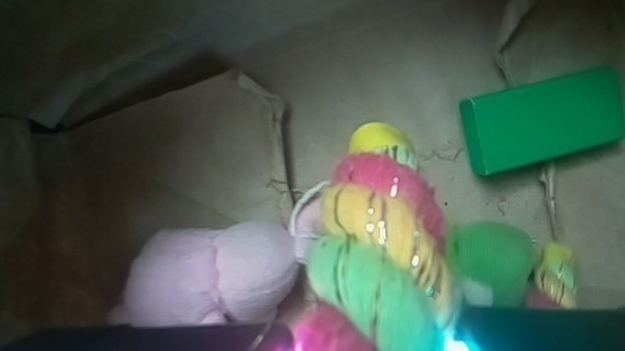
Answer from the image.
Next: overall length of the green block.
A. 6 cm B. 25 cm C. 13 cm
A
How much is the width of the green block?
A. 2 cm B. 5 cm C. 3 cm D. 1 cm
C
In this picture, how far from the camera is the green block?
A. 17 cm B. 11 cm
A
